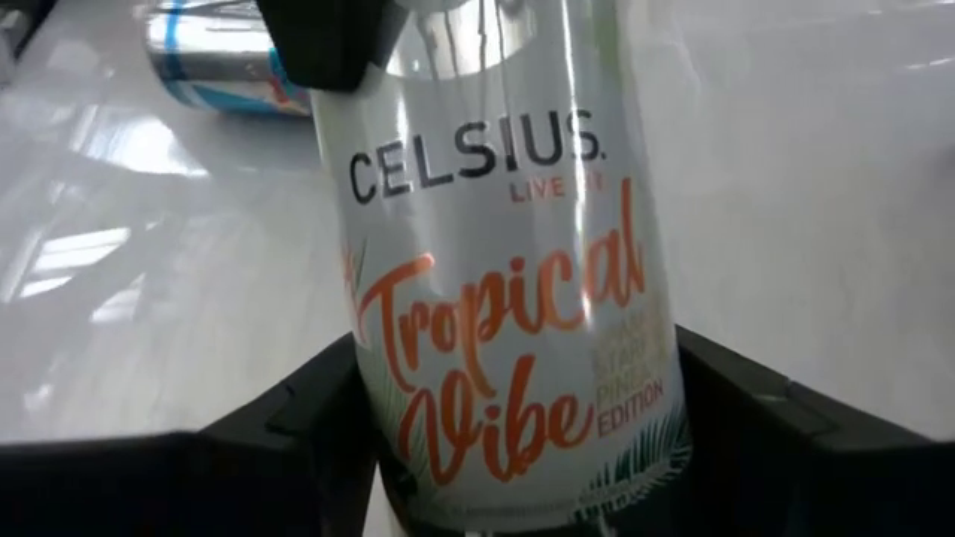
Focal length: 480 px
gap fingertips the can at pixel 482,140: 0.06 meters.
